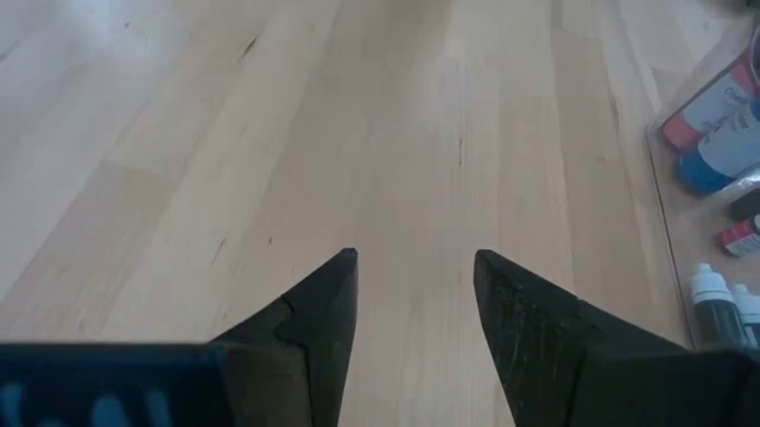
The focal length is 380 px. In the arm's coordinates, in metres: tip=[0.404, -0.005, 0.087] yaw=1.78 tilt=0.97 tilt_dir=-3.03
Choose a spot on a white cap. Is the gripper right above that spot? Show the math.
White cap: pixel (708, 282)
Going straight down, the gripper lands at: (371, 358)
Error right in the picture ≈ 0.183 m
Error up in the picture ≈ 0.041 m
Picture right, in the arm's axes = (cos(yaw), sin(yaw)) = (cos(1.78), sin(1.78)) = (-0.208, 0.978)
Picture up, in the arm's axes = (-sin(yaw), cos(yaw)) = (-0.978, -0.208)
Move = error right · picture right + error up · picture up = 0.183 · (-0.208, 0.978) + 0.041 · (-0.978, -0.208) = (-0.078, 0.170) m
Target = tip + move = (0.404, -0.005) + (-0.078, 0.170) = (0.326, 0.165) m
Distance to move = √((-0.078)² + 0.170²) = 0.187 m
Lined up (within 0.02 m)? 0.187 ≥ 0.02, so no
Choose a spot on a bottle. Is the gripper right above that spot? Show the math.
Bottle: pixel (724, 154)
Going straight down, the gripper lands at: (371, 358)
Error right in the picture ≈ 0.209 m
Error up in the picture ≈ 0.115 m
Picture right, in the arm's axes = (cos(yaw), sin(yaw)) = (cos(1.78), sin(1.78)) = (-0.208, 0.978)
Picture up, in the arm's axes = (-sin(yaw), cos(yaw)) = (-0.978, -0.208)
Move = error right · picture right + error up · picture up = 0.209 · (-0.208, 0.978) + 0.115 · (-0.978, -0.208) = (-0.156, 0.180) m
Target = tip + move = (0.404, -0.005) + (-0.156, 0.180) = (0.248, 0.175) m
Distance to move = √((-0.156)² + 0.180²) = 0.238 m
Lined up (within 0.02 m)? 0.238 ≥ 0.02, so no
